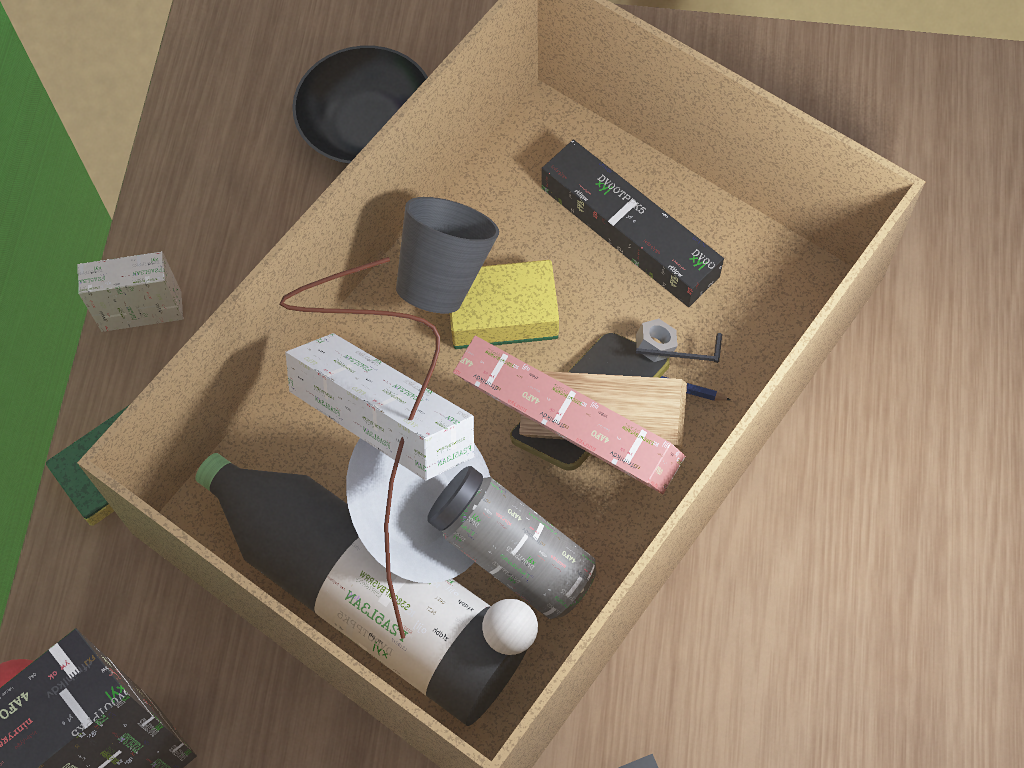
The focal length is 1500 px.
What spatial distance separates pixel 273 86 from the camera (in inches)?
59.10

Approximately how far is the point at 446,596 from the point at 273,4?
0.688 metres

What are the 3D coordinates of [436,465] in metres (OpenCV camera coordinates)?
(-0.057, 0.061, 1.127)

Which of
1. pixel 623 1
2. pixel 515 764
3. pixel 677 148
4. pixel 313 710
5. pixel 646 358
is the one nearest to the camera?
pixel 515 764

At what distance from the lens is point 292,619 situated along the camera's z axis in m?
1.100

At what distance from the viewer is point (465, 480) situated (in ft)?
3.886

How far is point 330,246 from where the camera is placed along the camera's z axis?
4.279 ft

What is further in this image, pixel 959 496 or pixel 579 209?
pixel 579 209

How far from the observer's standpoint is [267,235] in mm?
1430

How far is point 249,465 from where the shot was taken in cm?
133.0

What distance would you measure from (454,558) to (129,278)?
0.388 meters

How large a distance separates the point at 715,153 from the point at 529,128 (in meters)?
0.191

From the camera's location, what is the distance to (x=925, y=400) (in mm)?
1347

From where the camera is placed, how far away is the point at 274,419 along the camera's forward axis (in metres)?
1.348

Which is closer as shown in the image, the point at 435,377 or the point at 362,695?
the point at 362,695

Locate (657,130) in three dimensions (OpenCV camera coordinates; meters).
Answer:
(0.139, -0.242, 1.430)

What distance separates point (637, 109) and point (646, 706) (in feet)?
1.832
